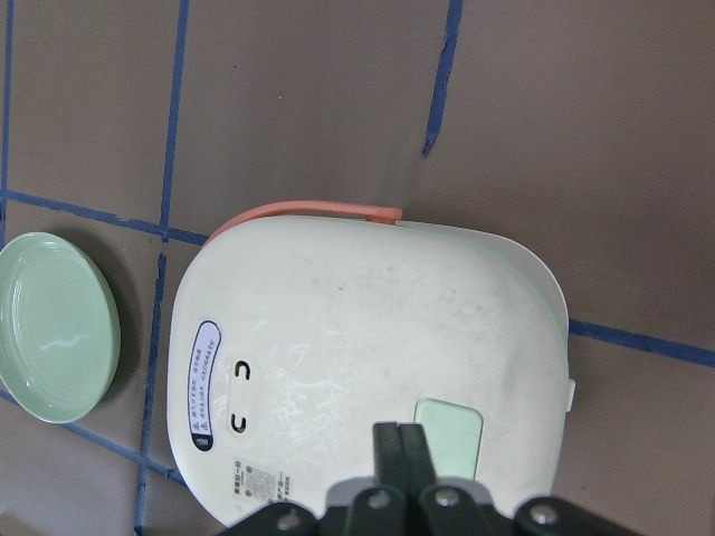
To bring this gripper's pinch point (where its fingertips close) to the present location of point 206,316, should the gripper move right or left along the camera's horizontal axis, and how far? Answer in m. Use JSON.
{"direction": "left", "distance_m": 0.083}

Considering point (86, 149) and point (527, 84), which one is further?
point (86, 149)

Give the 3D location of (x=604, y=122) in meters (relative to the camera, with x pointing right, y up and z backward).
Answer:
(0.154, 0.091, -0.329)

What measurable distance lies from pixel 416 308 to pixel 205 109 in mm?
337

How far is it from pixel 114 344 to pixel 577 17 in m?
0.473

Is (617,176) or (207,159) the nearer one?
(617,176)

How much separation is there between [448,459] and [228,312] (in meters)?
0.112

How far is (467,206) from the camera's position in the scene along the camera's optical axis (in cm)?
36.9

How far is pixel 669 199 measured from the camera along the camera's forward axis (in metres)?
0.319

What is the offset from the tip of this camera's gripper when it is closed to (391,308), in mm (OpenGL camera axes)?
(0, 43, -42)

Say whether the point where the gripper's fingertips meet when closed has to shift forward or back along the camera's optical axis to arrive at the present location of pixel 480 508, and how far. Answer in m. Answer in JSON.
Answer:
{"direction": "back", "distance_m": 0.047}

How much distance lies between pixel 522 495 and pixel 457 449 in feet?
0.098

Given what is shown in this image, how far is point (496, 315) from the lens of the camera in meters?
0.191

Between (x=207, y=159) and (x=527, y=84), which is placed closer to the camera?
(x=527, y=84)

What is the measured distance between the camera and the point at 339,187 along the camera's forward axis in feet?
1.339

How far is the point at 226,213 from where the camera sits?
45.5 centimetres

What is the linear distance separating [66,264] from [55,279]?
27 mm

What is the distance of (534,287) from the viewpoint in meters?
0.207

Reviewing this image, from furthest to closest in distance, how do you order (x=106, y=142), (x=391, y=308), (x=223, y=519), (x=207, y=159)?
(x=106, y=142) → (x=207, y=159) → (x=223, y=519) → (x=391, y=308)

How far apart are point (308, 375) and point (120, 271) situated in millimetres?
372

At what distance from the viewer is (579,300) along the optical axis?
34.5 centimetres

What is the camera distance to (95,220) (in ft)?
1.709

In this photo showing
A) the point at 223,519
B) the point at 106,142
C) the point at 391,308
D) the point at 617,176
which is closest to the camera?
the point at 391,308

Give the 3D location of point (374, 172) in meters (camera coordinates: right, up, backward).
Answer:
(0.008, 0.070, -0.395)

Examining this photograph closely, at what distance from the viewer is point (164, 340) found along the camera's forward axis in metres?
0.499

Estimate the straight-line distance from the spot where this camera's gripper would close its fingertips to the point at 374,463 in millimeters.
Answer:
26

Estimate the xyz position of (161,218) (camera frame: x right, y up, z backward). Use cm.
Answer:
(-19.1, 4.4, -48.6)
